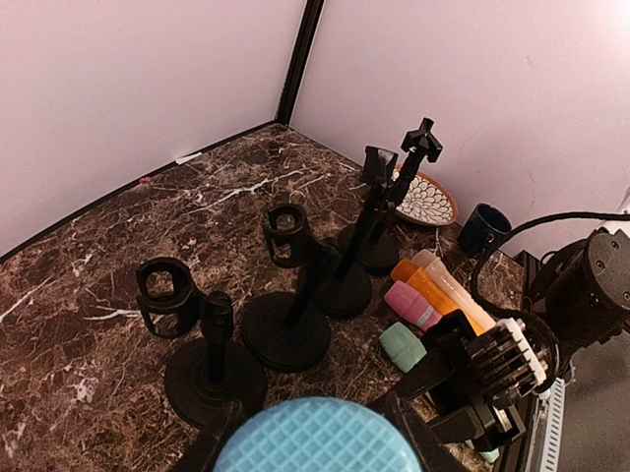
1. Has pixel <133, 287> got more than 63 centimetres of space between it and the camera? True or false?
False.
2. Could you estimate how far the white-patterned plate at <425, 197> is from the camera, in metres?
0.727 metres.
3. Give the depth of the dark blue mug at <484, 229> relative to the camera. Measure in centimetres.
59.3 centimetres.
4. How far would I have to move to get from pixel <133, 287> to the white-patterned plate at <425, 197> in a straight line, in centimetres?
61.4 centimetres.
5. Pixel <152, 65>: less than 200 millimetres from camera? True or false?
False.
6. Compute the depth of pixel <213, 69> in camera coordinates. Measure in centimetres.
58.4 centimetres.
